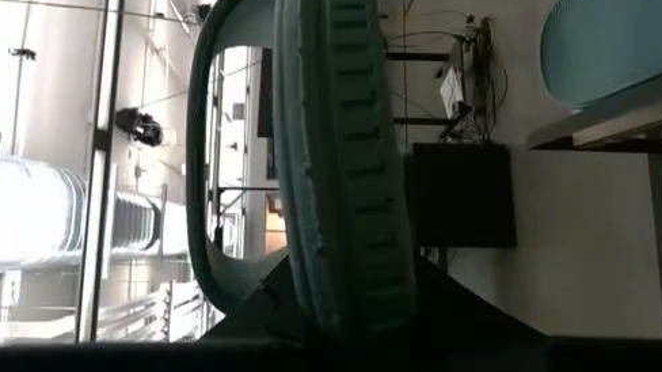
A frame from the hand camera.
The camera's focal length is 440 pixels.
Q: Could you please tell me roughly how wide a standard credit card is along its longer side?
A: A standard credit card is about 8.6 cm along its longer side.
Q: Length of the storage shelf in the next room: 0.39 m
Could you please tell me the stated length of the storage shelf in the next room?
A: It is 0.39 m.
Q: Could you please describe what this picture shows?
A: A sideways view of an indoor space shows a ridged teal object with a loop close to the camera, with ductwork, hanging cables and a pale wall behind it.
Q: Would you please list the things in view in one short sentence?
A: In view are a ridged teal object with a loop, a shiny duct, cables, a dark rectangular box, a pale wall and another teal object at the upper right.
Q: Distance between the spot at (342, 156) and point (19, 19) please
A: 3.58m.
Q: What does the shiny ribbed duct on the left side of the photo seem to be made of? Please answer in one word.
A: Metal
